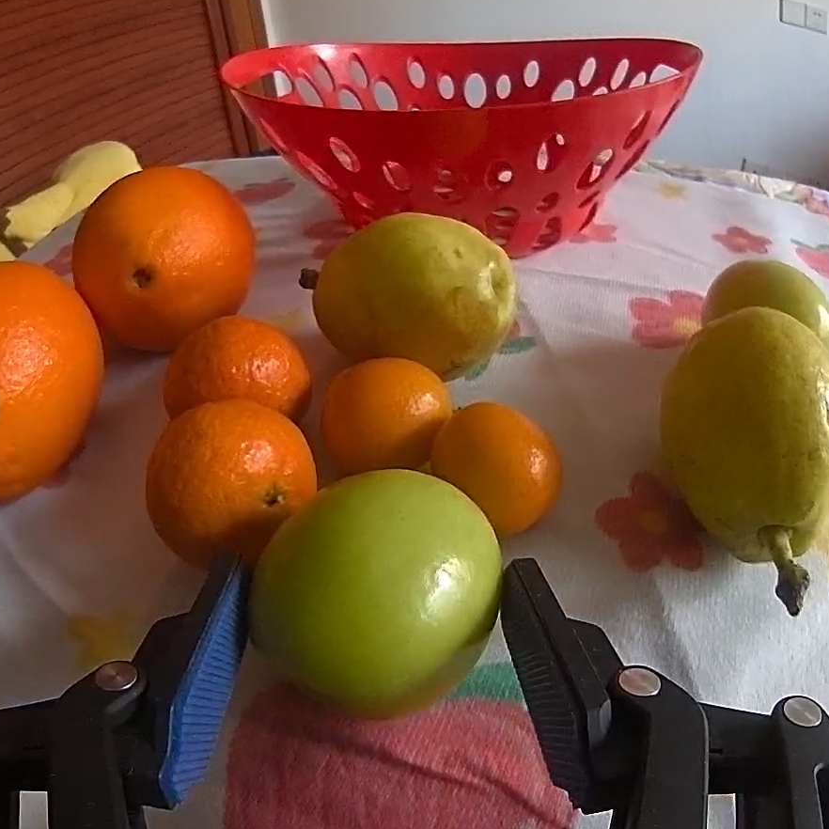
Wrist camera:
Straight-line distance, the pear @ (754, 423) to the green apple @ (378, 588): 9.4 cm.
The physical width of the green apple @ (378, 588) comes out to 4.4 cm.
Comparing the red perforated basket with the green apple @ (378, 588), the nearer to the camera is the green apple.
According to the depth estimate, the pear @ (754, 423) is 11.4 cm from the camera.
